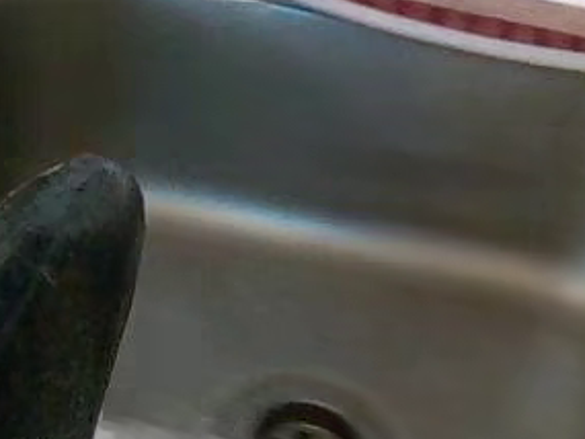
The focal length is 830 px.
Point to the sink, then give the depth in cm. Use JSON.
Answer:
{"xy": [354, 222], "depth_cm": 49.9}

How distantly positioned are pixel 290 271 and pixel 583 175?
17.6 centimetres

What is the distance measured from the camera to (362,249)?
0.498 m

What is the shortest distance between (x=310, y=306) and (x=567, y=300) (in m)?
0.152

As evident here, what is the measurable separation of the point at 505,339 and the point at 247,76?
0.679 ft

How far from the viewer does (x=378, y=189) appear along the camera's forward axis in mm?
488

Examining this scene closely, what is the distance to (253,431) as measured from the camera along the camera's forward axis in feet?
1.289

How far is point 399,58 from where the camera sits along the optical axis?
444 mm

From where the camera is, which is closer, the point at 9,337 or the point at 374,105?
the point at 9,337

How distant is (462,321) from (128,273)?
39.6 centimetres

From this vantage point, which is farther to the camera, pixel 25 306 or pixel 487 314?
pixel 487 314

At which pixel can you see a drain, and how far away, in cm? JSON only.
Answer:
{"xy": [306, 435], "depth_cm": 39.9}

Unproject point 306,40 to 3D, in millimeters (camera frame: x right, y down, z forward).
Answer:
(8, -99, 447)

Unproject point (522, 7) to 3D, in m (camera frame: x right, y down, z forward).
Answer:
(0.138, -0.128, 0.483)

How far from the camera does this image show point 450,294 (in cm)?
49.0

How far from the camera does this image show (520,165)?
0.466 m

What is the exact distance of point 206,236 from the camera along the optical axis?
0.493 meters

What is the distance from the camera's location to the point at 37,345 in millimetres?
74
